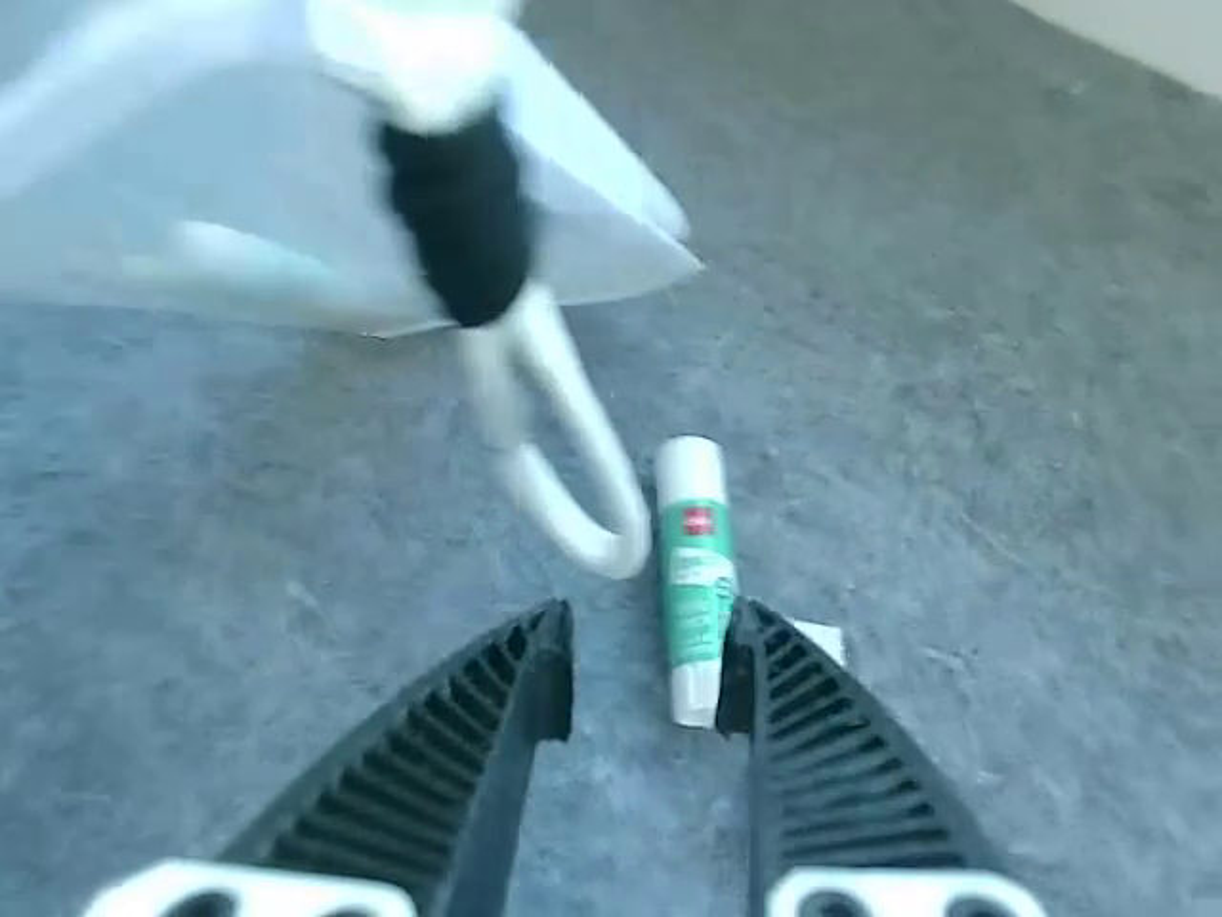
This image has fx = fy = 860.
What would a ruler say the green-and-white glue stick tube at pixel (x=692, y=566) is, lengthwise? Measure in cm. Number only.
8.4
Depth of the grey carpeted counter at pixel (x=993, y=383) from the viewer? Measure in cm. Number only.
28.1
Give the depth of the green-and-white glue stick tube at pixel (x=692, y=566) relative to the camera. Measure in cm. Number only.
23.5
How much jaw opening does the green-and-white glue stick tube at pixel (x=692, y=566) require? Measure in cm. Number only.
2.1
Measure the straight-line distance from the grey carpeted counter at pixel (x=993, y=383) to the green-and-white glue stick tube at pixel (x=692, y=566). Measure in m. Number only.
0.124
